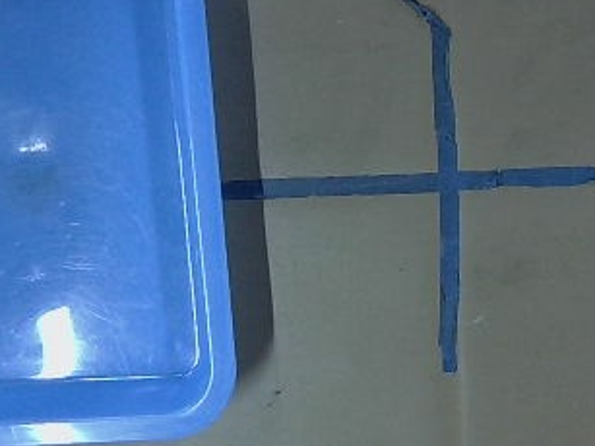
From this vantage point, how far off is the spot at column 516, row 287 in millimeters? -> Maybe 459 millimetres.
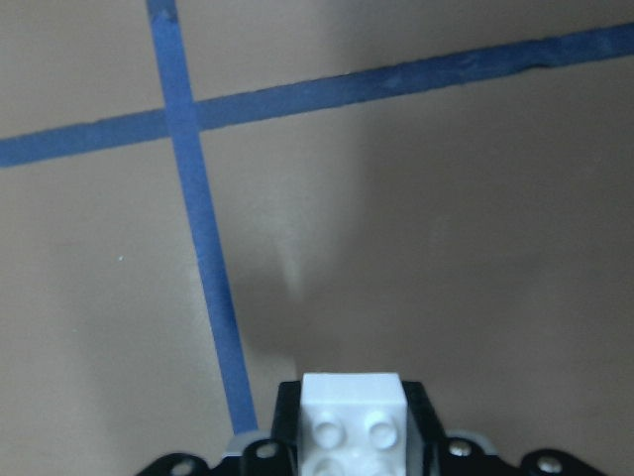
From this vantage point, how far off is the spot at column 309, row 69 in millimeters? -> Maybe 157 millimetres.
